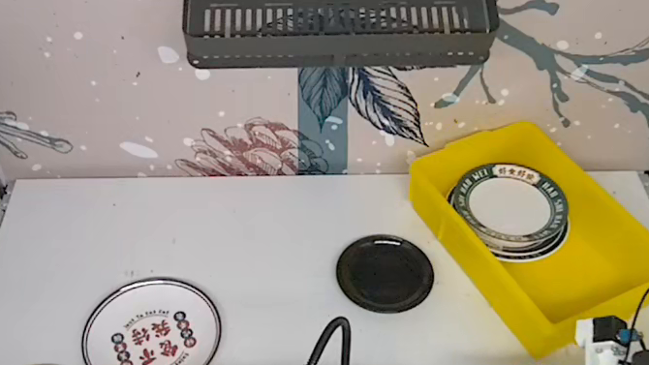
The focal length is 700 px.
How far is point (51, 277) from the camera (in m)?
1.126
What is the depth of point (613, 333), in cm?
76.8
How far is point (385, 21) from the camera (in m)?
1.094
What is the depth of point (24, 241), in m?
1.175
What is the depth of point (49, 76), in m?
1.133
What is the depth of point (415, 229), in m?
1.172
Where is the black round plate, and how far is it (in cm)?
(387, 275), 108.2 cm
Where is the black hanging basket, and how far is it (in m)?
(229, 20), 0.970 m
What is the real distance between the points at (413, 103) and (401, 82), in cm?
5.0
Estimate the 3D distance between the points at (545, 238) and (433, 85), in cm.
30.8
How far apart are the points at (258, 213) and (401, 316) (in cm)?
35.6
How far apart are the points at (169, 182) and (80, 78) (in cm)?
23.9
